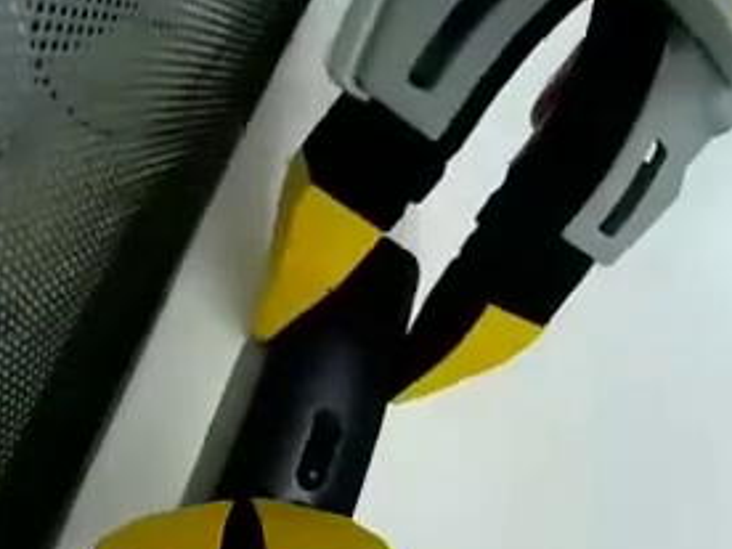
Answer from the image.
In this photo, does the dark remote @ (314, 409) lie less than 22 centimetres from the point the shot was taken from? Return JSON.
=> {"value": true}
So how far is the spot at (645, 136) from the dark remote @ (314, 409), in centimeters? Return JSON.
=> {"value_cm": 10.6}
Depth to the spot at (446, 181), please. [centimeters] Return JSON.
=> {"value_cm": 21.4}
